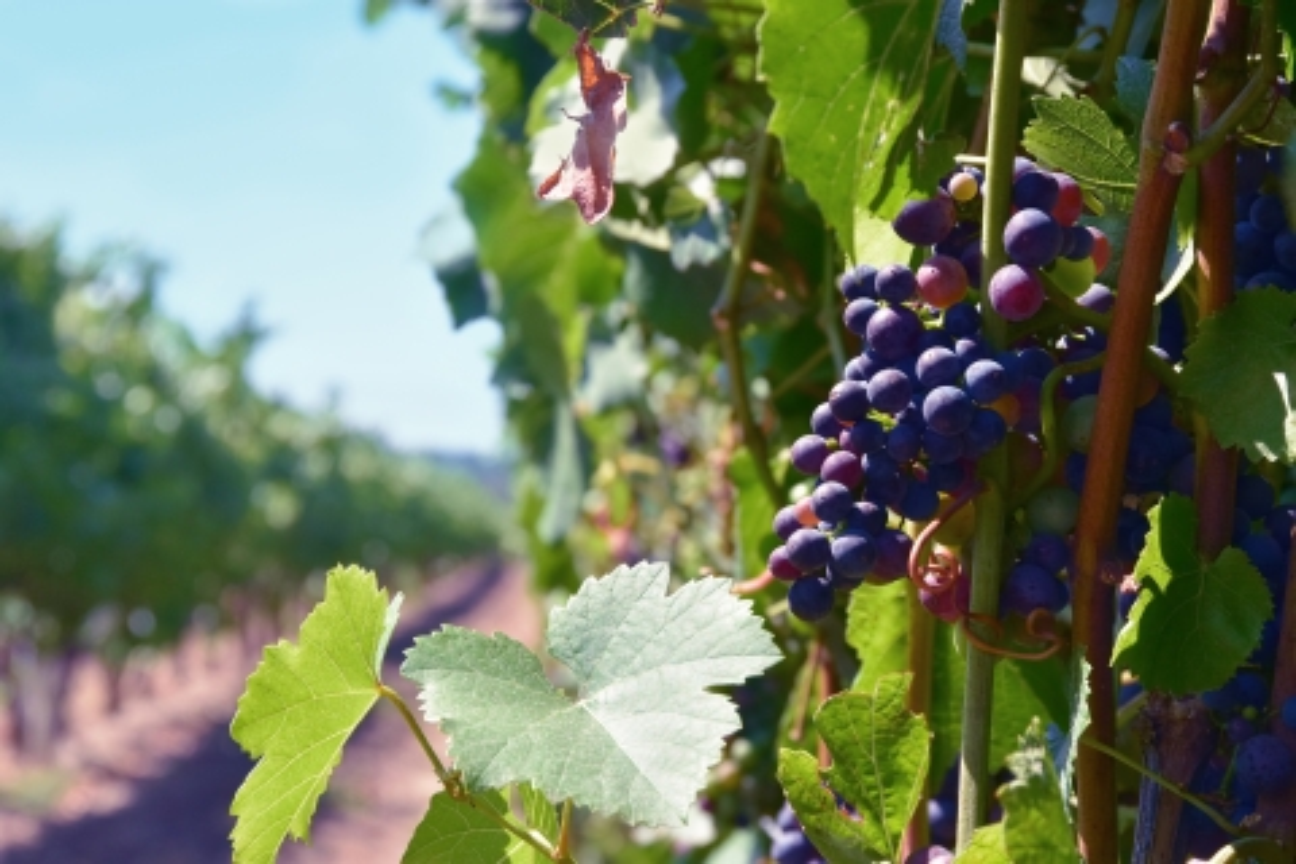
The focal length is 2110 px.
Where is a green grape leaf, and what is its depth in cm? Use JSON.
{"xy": [614, 703], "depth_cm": 53.7}
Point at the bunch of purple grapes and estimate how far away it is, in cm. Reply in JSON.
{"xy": [895, 417], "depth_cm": 55.9}
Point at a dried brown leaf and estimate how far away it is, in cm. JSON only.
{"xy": [592, 139], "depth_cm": 57.2}
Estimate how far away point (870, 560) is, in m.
0.552
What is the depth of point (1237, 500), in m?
0.561
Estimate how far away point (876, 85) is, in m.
0.648
